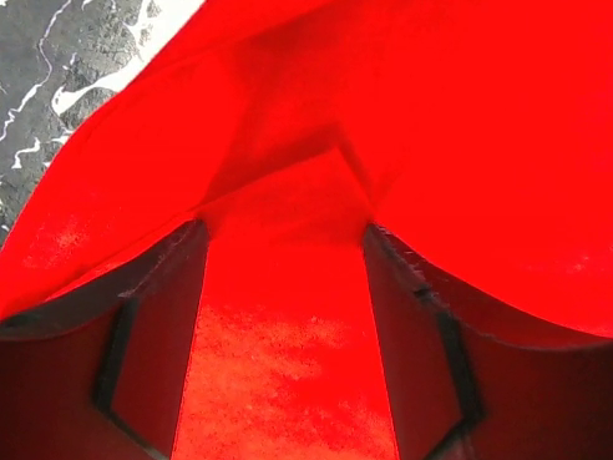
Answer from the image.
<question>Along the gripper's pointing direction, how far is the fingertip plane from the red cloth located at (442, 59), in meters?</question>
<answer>0.024 meters</answer>
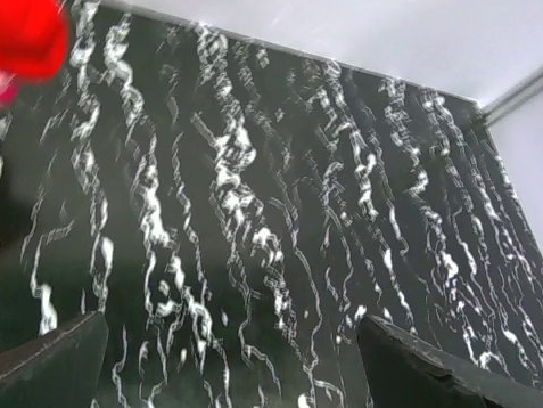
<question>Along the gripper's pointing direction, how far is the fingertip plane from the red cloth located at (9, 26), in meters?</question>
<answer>0.195 meters</answer>
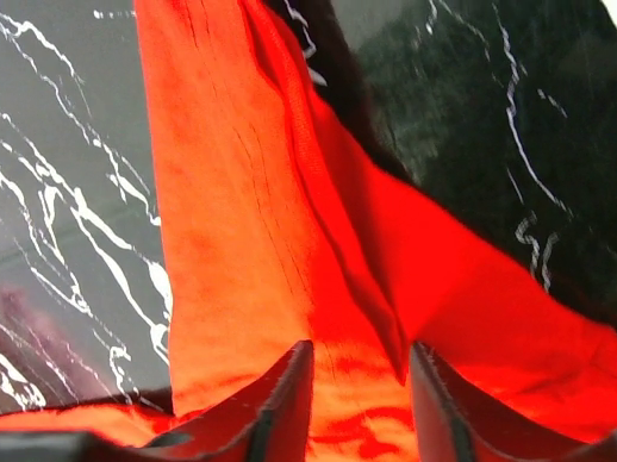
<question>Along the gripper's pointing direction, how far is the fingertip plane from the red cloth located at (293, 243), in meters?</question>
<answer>0.025 meters</answer>
